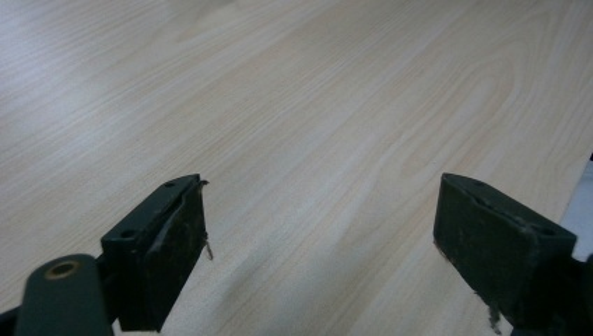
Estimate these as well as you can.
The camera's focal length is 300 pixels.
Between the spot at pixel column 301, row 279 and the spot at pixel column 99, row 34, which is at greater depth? the spot at pixel column 99, row 34
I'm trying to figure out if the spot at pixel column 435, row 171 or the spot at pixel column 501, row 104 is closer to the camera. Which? the spot at pixel column 435, row 171
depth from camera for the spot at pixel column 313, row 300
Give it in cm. around 12.6 centimetres
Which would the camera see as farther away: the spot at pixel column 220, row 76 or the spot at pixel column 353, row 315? the spot at pixel column 220, row 76
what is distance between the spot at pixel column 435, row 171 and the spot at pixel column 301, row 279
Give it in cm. around 9.1 centimetres
